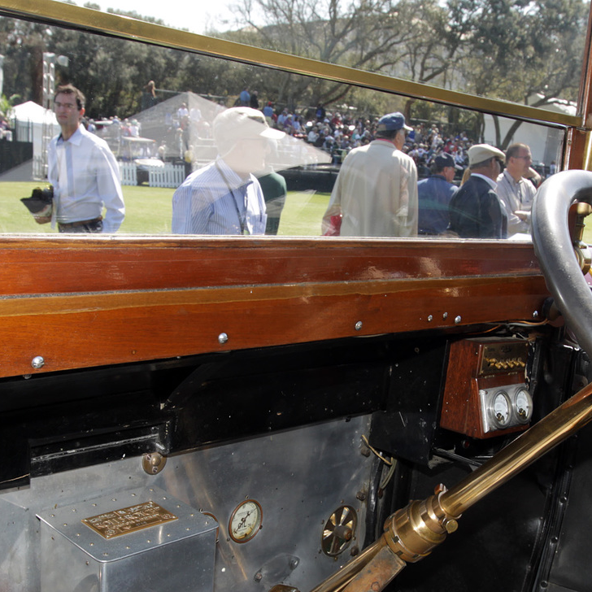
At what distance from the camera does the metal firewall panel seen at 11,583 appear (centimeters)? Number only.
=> 160.3
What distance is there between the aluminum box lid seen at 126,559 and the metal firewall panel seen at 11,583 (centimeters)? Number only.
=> 23.9
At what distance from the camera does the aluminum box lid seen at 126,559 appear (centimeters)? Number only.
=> 148.0
